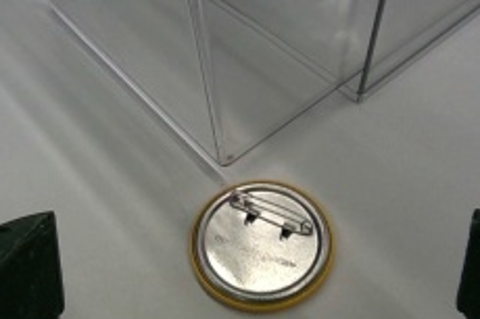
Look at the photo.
Planning a pinch grasp: is the round metal-backed pin badge seen at [261, 247] narrower than the 0.02 m finger gap? Return a boolean.
false

the depth at the round metal-backed pin badge seen at [261, 247]? No need to be exact.
Measured from the camera, the round metal-backed pin badge seen at [261, 247] is 0.14 m away.

